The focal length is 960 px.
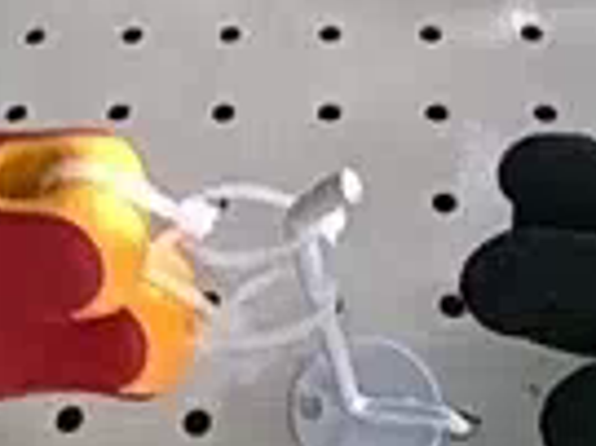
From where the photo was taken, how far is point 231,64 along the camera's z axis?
10.71 inches

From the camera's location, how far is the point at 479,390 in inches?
8.65

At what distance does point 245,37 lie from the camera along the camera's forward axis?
0.277 meters

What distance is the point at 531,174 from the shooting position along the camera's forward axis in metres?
0.166

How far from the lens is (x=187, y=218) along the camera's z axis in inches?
5.56

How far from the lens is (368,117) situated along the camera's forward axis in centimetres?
26.1

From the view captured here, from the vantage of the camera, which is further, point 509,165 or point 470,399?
point 470,399

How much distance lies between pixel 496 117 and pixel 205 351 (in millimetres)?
101

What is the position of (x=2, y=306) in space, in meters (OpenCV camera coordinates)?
(-0.040, 0.011, 0.130)

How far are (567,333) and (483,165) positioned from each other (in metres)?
0.111

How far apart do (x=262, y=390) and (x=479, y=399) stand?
0.048m

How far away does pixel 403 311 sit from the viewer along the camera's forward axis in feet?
0.755

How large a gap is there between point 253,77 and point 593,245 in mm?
144

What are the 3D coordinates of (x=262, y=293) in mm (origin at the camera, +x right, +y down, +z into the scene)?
(-9, 17, 233)

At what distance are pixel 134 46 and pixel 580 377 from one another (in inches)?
7.09

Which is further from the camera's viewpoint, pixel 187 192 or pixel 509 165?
pixel 187 192

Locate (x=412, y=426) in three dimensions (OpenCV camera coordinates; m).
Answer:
(0.025, 0.044, 0.213)

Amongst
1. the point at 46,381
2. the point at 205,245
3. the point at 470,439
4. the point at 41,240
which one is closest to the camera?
the point at 41,240

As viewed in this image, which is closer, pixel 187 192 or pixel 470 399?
pixel 470 399

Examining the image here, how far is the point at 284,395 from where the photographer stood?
0.220 metres

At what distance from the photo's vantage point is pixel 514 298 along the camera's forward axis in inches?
5.72

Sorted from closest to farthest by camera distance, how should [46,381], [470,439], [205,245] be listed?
[46,381] < [470,439] < [205,245]
